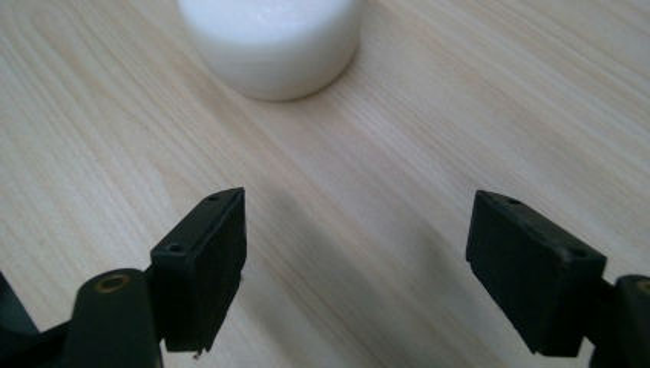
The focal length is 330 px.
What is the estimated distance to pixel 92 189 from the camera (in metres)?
0.13

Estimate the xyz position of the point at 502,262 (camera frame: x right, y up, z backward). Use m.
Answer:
(0.042, -0.019, -0.079)

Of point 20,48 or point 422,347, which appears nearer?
point 422,347

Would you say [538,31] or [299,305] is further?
[538,31]

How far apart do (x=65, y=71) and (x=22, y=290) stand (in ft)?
0.30

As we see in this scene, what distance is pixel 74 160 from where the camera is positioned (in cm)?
13.5

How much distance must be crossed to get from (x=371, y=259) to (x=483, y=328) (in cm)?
4.4

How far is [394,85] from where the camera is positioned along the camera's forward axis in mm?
137

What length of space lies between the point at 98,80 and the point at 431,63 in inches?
5.65

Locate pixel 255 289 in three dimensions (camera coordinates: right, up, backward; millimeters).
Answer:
(-25, -38, -119)

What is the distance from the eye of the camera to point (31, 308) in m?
0.12

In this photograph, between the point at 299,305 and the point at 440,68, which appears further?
the point at 440,68

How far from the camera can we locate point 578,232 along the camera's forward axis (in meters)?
0.12

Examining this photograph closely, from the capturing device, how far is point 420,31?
0.471 feet

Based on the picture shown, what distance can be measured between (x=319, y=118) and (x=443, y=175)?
53 millimetres

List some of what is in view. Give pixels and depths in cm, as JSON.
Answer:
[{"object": "white soap bar", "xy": [269, 43], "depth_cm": 10.3}]

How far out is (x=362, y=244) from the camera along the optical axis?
0.398 feet

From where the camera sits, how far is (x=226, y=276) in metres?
0.08
